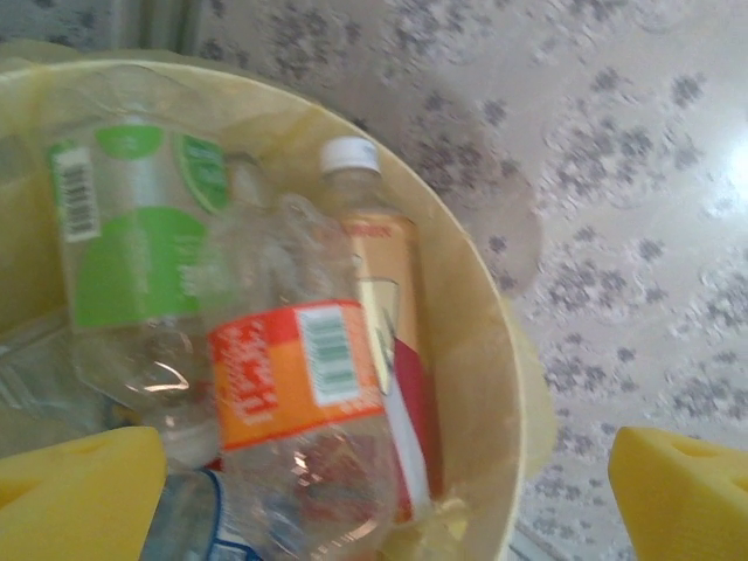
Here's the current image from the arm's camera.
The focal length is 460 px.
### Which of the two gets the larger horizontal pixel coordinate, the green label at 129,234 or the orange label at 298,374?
the orange label

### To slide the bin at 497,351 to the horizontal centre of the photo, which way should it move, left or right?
left

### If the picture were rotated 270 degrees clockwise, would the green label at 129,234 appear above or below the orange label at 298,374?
below

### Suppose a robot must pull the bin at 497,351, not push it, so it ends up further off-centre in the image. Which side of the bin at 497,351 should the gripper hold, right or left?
right

